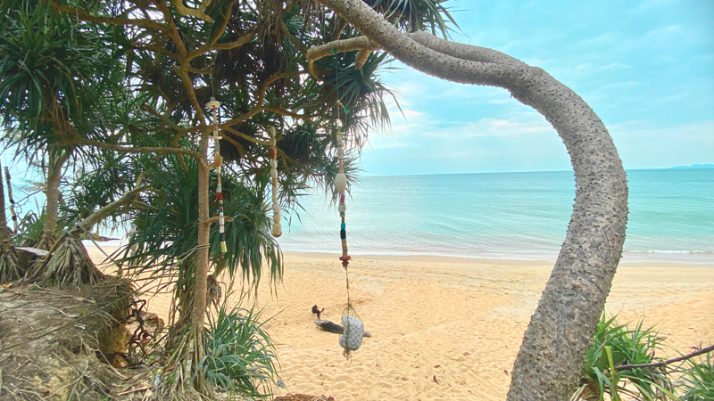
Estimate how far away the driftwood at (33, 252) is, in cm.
243.0
